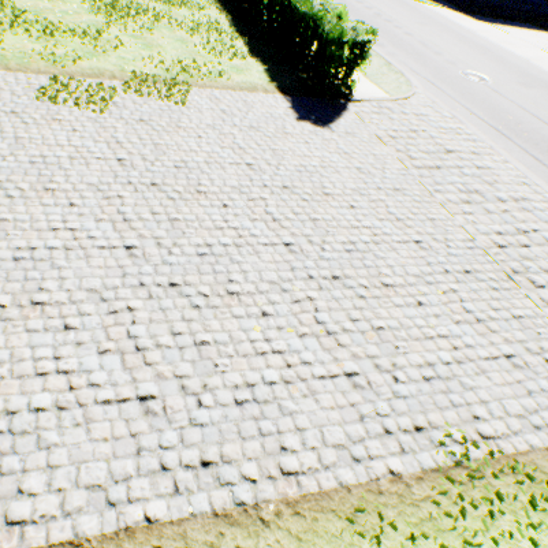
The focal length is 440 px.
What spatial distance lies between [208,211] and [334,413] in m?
3.95

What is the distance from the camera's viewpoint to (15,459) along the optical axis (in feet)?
12.5

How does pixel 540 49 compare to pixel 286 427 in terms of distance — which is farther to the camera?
pixel 540 49

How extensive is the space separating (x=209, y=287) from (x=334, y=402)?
224 centimetres

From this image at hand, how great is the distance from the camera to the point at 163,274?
6.02 meters

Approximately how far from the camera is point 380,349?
234 inches

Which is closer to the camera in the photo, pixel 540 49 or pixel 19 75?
pixel 19 75

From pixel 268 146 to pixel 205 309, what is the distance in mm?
5099

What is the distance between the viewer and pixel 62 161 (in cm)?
744

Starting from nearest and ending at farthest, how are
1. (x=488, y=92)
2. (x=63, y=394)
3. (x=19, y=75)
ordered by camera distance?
(x=63, y=394) < (x=19, y=75) < (x=488, y=92)

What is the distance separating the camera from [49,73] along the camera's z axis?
9967mm

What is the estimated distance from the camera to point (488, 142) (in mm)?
12526

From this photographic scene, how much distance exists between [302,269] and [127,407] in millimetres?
3382

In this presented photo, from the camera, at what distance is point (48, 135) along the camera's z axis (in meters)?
7.96

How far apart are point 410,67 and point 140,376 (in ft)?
53.5

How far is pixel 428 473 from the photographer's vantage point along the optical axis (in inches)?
188

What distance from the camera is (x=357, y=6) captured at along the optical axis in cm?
2384

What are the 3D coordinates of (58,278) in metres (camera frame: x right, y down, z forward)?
(-2.85, 0.06, 5.50)

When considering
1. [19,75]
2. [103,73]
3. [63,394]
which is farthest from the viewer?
[103,73]

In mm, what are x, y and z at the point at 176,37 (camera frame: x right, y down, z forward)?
(-3162, -7537, 13855)

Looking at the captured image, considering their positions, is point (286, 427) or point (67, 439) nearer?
point (67, 439)

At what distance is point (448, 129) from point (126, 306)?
35.3 feet

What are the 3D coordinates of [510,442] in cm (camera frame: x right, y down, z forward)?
(273, 197, 535)
